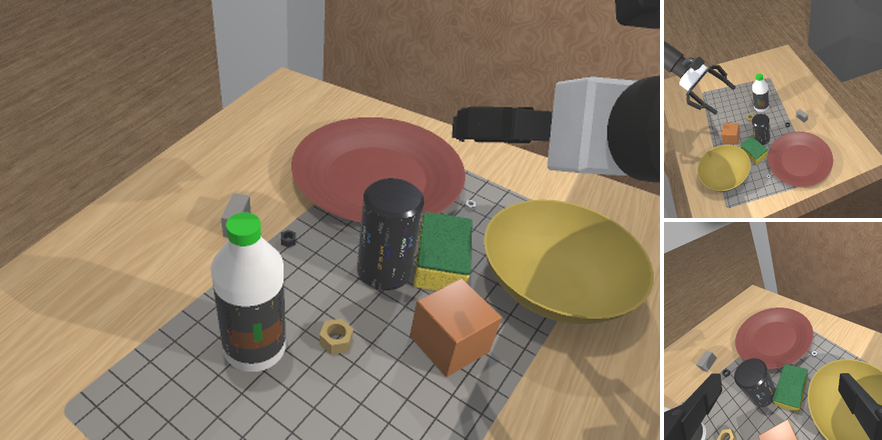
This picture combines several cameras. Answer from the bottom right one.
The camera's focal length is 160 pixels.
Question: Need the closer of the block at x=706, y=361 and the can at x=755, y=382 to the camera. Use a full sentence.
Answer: Comparing the block at x=706, y=361 and the can at x=755, y=382, the smaller distance from the camera belongs to the can.

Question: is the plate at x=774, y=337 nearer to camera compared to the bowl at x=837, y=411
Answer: Nope.

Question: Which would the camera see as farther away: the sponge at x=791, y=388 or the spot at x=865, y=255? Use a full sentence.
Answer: Of the sponge at x=791, y=388 and the spot at x=865, y=255, the camera is farther from the spot at x=865, y=255.

